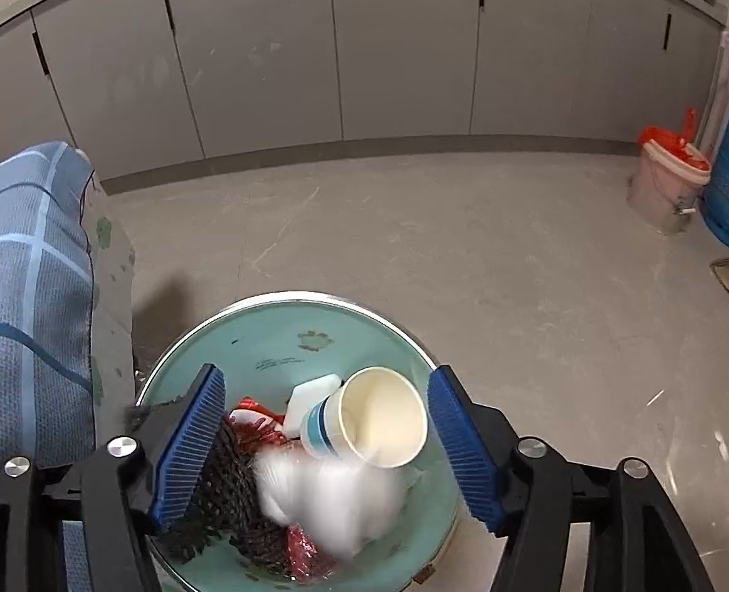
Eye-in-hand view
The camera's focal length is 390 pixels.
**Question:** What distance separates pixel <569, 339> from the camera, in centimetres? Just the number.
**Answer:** 73.9

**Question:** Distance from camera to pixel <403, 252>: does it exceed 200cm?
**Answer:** no

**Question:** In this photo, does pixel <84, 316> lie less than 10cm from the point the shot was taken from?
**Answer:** no

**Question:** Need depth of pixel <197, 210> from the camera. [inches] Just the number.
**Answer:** 40.9

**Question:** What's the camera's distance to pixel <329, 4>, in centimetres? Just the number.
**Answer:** 78.2

